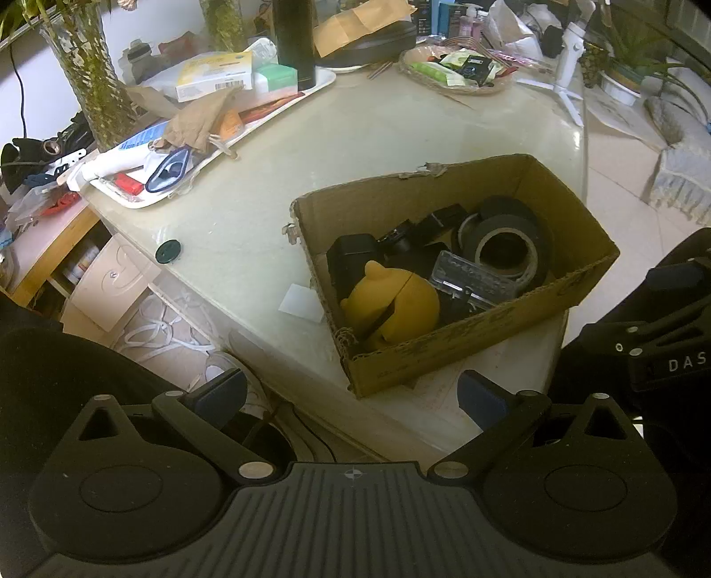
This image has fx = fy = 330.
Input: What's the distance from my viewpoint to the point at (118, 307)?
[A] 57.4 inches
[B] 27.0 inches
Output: B
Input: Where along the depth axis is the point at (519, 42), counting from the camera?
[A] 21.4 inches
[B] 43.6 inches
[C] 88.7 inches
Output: A
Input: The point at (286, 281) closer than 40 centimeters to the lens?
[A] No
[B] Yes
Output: B
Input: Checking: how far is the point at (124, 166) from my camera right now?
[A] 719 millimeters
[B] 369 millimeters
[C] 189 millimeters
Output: B
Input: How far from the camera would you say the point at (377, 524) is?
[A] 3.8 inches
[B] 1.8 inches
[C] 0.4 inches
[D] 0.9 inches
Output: B
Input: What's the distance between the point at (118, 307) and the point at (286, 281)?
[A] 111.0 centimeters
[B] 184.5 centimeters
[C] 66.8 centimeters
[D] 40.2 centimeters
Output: C
